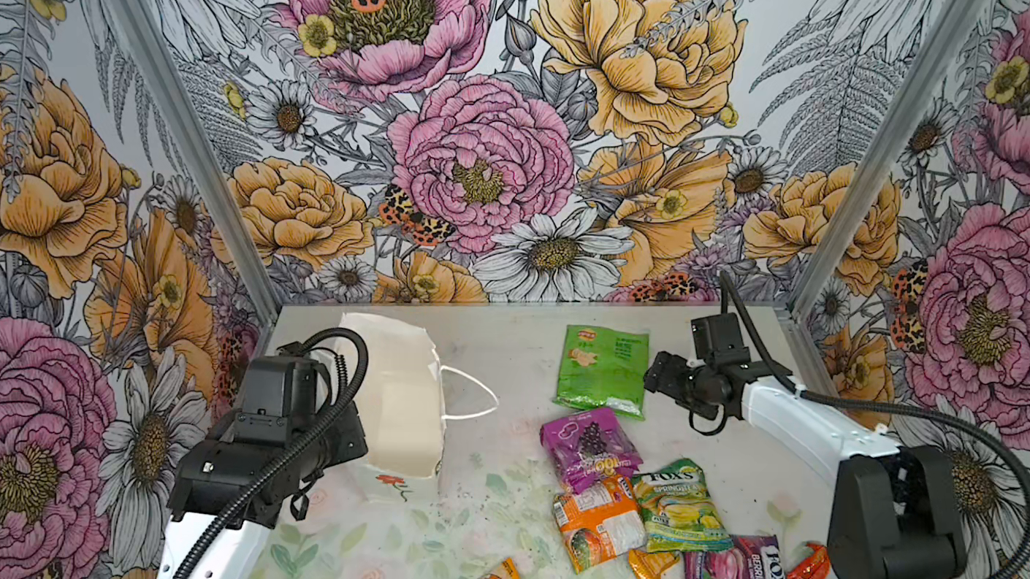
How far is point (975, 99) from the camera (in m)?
0.81
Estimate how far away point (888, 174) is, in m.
0.99
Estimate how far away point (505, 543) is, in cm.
89.3
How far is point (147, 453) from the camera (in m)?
0.85
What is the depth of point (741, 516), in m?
0.93
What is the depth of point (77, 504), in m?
0.71
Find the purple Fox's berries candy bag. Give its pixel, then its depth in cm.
(749, 576), 83.0 cm
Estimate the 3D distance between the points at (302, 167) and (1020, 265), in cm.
111.1
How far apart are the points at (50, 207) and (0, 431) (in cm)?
26.9
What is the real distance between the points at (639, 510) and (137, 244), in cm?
87.7
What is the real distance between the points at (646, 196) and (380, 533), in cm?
77.5
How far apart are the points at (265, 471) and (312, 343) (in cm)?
19.6
